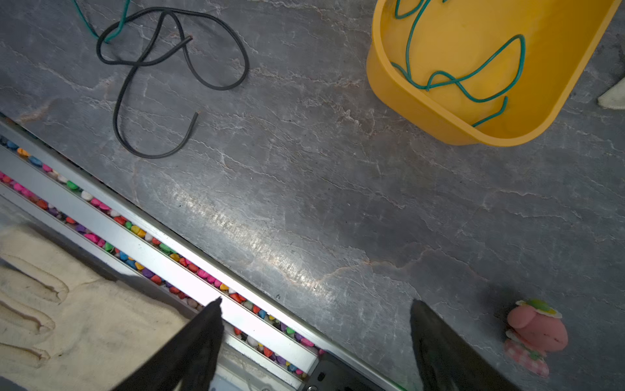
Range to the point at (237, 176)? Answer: approx. 9.0 inches
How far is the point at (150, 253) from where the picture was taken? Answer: approx. 9.0 inches
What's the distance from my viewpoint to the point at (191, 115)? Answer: approx. 8.9 inches
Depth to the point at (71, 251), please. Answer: approx. 8.8 inches
